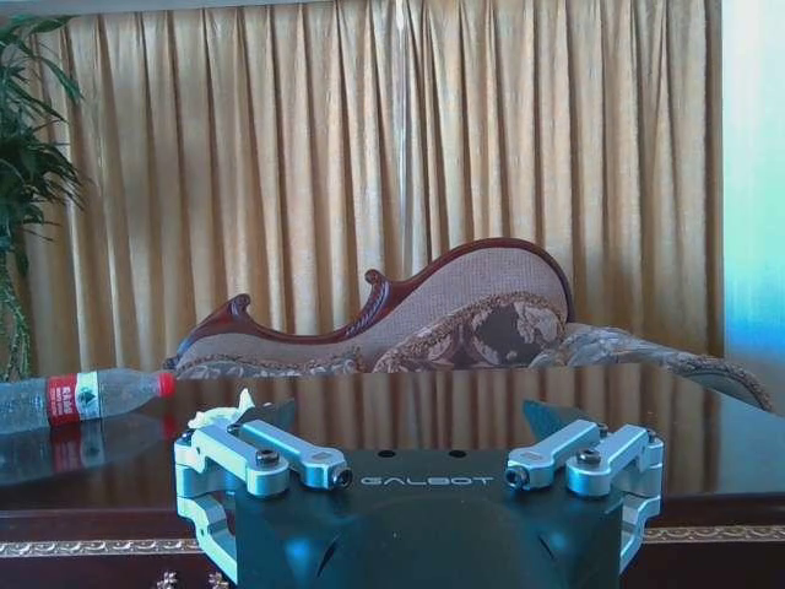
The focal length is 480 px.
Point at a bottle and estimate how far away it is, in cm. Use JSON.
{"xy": [33, 404], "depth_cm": 57.1}
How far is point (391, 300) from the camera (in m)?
1.997
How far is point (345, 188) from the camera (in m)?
2.473
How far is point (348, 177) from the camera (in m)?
2.480
